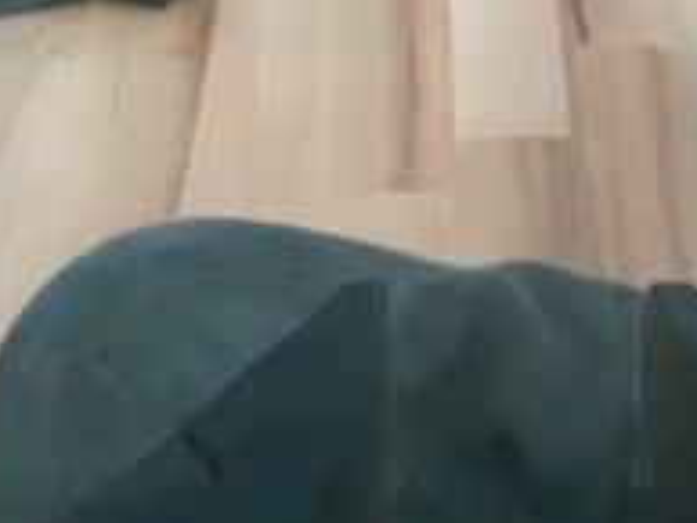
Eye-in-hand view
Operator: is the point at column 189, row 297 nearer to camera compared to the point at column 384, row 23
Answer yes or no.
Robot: Yes.
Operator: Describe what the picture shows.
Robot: A wrist or gripper camera looks down at a dark blue-green, soft-looking item on a light wooden plank surface, with dark angular gripper parts at the bottom and right edges.
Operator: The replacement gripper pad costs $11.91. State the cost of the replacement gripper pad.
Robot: $11.91
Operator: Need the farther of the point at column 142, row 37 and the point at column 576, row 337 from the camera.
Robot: The point at column 142, row 37.
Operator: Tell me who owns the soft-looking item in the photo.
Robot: I can't tell who owns it from the photo.
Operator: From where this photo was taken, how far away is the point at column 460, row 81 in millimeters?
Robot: Approximately 432 mm.
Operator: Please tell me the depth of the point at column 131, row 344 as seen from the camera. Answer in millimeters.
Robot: Approximately 328 mm.
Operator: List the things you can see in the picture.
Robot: dark green fabric-like item, light wood surface, dark gripper fingers
